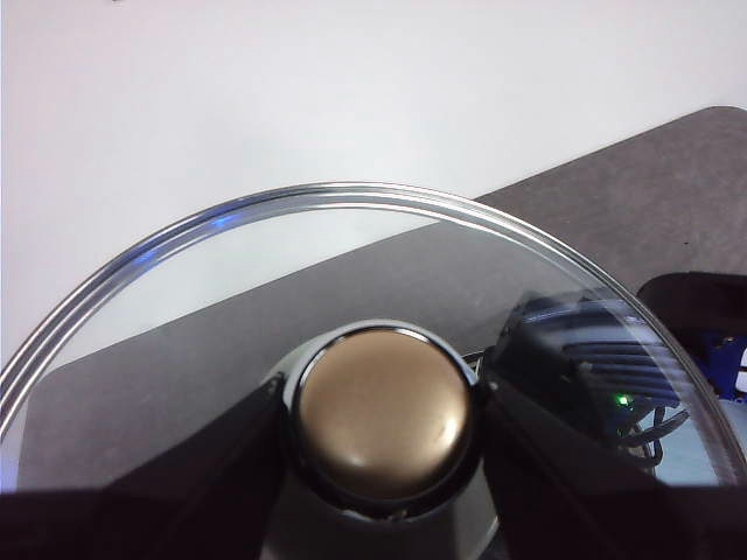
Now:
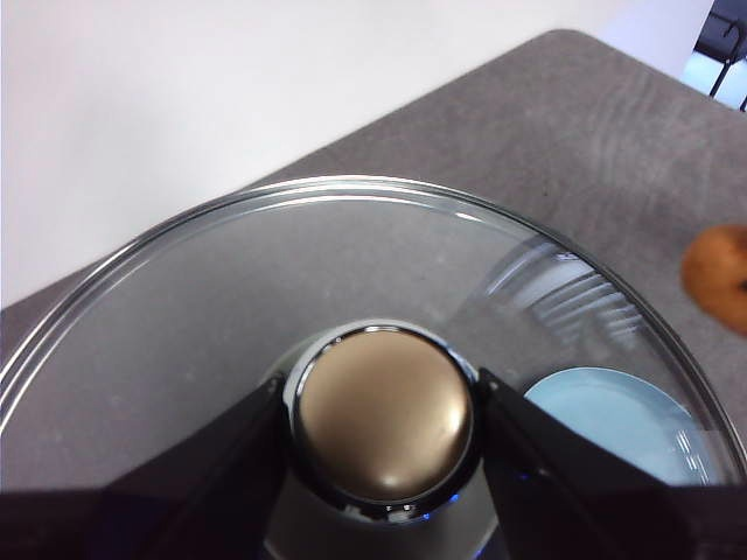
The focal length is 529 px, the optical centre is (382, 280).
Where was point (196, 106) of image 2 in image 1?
[397, 154]
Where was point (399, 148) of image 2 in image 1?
[552, 198]
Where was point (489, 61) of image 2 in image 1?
[645, 131]
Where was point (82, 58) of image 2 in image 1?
[331, 116]
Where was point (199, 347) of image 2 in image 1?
[384, 307]
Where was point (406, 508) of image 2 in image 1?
moved
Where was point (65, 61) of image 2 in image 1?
[321, 117]
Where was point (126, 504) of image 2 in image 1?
on the gripper
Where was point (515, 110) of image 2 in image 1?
[665, 172]
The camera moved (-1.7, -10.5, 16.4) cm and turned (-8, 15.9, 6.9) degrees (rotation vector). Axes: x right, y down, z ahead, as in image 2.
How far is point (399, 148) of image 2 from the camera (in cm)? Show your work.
Same point in image 1: (552, 198)
Lens distortion: small
Without the rotation = (552, 198) rotated by (8, -15.9, -6.9) degrees = (388, 114)
Parallax in y = 114 - 148 = -34 px
Pixels from centre = 114 - 280 = -166 px
Depth = (focal length × move down - pixels from centre × move ahead) / parallax = (529 × (-10.5) - (-166) × 16.4) / (-34) = (-5554.5 - (-2722.4)) / (-34) = -2832.1 / (-34) = 83.3 cm
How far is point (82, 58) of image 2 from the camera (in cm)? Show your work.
Same point in image 1: (331, 116)
Lens distortion: small
Without the rotation = (331, 116) rotated by (8, -15.9, -6.9) degrees = (139, 32)
Parallax in x = 139 - 82 = 57 px
Pixels from centre = 139 - 382 = -243 px
Depth = (focal length × move right - pixels from centre × move ahead) / parallax = (529 × (-1.7) - (-243) × 16.4) / 57 = (-899.3 - (-3985.2)) / 57 = 3085.9 / 57 = 54.1 cm
